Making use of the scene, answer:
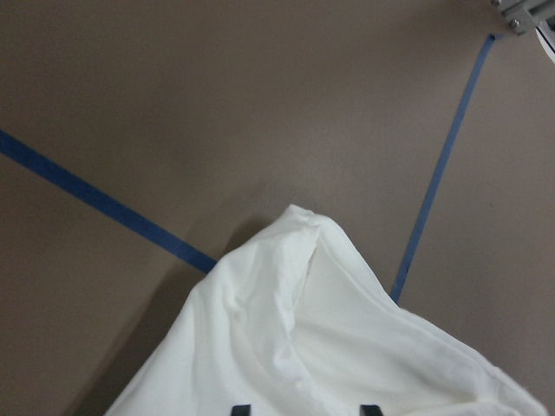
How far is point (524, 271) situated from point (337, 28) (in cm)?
29.5

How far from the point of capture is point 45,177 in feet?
0.72

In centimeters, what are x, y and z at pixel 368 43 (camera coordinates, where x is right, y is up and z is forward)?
(7.6, 13.9, 33.6)

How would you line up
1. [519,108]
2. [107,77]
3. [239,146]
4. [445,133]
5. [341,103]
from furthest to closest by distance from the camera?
[519,108] > [445,133] > [341,103] > [239,146] > [107,77]

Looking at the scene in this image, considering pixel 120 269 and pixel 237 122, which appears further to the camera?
pixel 237 122

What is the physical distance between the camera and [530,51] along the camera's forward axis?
0.44 m

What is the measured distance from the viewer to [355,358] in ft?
0.92

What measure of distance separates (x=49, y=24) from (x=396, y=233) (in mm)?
277

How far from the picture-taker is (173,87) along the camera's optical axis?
0.26 m

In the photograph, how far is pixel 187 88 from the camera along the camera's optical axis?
261 millimetres

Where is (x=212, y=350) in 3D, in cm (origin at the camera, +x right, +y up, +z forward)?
(-3.8, -8.1, 23.3)

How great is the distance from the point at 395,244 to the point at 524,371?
196mm

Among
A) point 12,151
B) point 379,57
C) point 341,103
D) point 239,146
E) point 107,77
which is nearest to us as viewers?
point 12,151

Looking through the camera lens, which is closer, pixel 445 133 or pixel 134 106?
pixel 134 106

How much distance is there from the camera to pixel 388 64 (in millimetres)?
344

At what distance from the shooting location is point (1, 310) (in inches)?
8.02

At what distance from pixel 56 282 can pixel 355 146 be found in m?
0.23

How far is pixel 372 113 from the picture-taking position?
1.081 ft

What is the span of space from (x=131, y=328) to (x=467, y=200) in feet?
1.00

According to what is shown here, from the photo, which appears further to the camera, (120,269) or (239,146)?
(239,146)

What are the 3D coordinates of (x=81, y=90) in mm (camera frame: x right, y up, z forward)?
(-113, 69, 232)

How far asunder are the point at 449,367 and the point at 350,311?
0.308 feet

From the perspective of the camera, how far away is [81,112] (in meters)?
0.23
